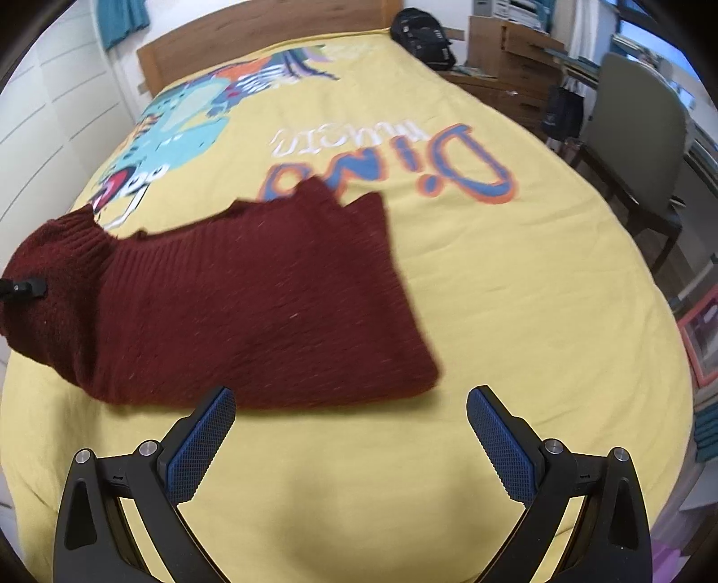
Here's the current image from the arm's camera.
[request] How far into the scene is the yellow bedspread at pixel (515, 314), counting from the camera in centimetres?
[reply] Around 22.3 cm.
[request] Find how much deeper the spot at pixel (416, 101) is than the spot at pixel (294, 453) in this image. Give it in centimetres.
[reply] 33.8 cm more distance.
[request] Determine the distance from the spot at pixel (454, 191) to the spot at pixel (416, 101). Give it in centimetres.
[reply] It's about 42.5 cm.
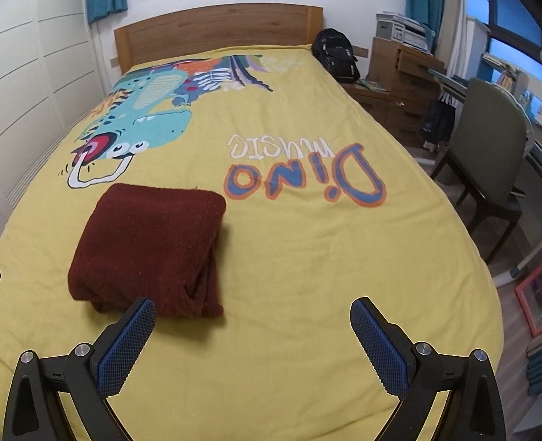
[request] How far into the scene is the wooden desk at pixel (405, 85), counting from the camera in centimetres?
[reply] Around 133.2 cm.
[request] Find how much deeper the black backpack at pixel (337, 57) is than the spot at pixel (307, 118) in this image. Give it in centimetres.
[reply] 57.3 cm more distance.
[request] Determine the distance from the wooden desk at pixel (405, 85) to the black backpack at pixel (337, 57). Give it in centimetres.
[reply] It's about 55.5 cm.
